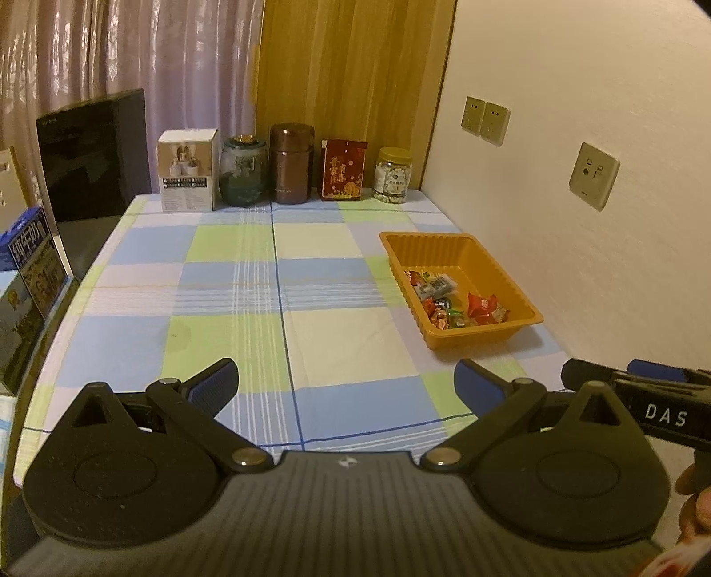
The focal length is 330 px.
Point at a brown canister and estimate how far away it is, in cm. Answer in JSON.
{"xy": [289, 139], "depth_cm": 73.3}
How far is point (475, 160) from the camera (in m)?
0.731
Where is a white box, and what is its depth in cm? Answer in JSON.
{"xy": [189, 155], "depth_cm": 65.4}
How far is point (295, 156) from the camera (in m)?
0.759
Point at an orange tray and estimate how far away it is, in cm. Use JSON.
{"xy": [457, 255], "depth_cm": 66.6}
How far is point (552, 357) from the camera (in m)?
0.489
